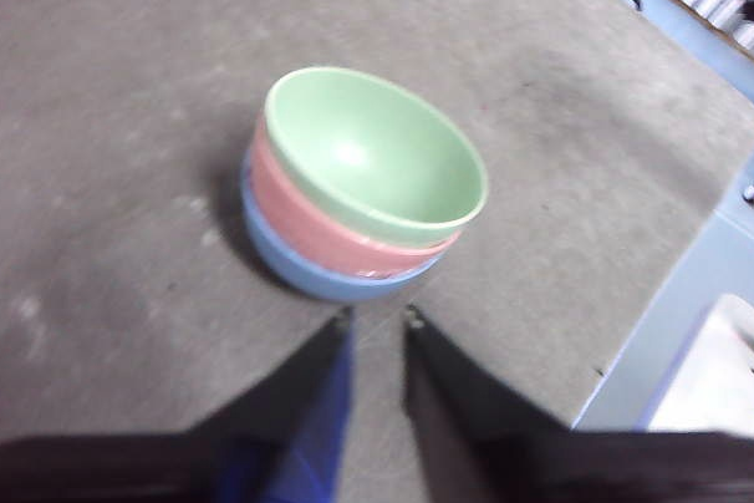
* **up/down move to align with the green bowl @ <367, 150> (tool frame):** 4 cm down.
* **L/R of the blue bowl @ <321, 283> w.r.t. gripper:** Left.
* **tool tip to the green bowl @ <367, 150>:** 31 cm.
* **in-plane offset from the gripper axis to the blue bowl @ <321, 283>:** 3 cm left, then 9 cm down.
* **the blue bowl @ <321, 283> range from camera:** 34 cm.
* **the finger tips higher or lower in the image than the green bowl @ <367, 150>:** Lower.
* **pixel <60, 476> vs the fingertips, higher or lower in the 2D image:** Lower.
